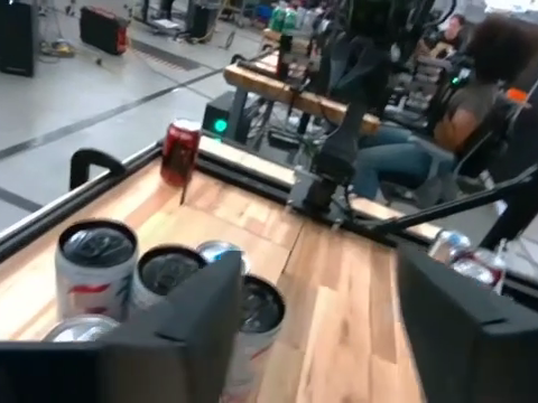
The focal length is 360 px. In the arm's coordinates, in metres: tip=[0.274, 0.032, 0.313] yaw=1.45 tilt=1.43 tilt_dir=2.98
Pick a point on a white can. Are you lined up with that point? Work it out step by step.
White can: pixel (168, 263)
Where the gripper would land if it went straight down: below the picture
Error right in the picture ≈ -0.059 m
Error up in the picture ≈ 0.129 m
Picture right, in the arm's axes = (cos(yaw), sin(yaw)) = (cos(1.45), sin(1.45)) = (0.121, 0.993)
Picture up, in the arm's axes = (-sin(yaw), cos(yaw)) = (-0.993, 0.121)
Move = error right × picture right + error up × picture up = -0.059 × (0.121, 0.993) + 0.129 × (-0.993, 0.121) = (-0.135, -0.043) m
Target = tip + move = (0.274, 0.032) + (-0.135, -0.043) = (0.139, -0.011) m
Distance to move = √((-0.135)² + (-0.043)²) = 0.142 m
Lined up (within 0.02 m)? 0.142 ≥ 0.02, so no
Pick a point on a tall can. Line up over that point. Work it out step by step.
Tall can: pixel (96, 253)
Where the gripper would land if it went straight down: below the picture
Error right in the picture ≈ -0.108 m
Error up in the picture ≈ 0.121 m
Picture right, in the arm's axes = (cos(yaw), sin(yaw)) = (cos(1.45), sin(1.45)) = (0.121, 0.993)
Picture up, in the arm's axes = (-sin(yaw), cos(yaw)) = (-0.993, 0.121)
Move = error right × picture right + error up × picture up = -0.108 × (0.121, 0.993) + 0.121 × (-0.993, 0.121) = (-0.133, -0.093) m
Target = tip + move = (0.274, 0.032) + (-0.133, -0.093) = (0.141, -0.061) m
Distance to move = √((-0.133)² + (-0.093)²) = 0.162 m
Lined up already (within 0.02 m)? 0.162 ≥ 0.02, so no
